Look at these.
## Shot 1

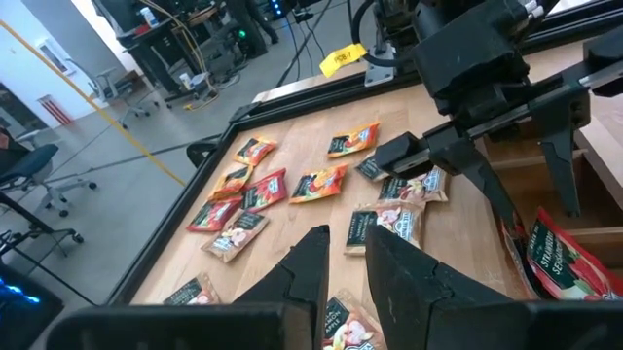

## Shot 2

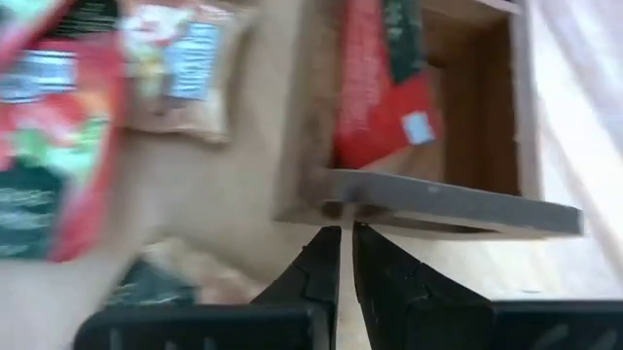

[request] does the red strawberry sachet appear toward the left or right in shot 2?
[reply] left
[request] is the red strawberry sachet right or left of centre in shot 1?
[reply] right
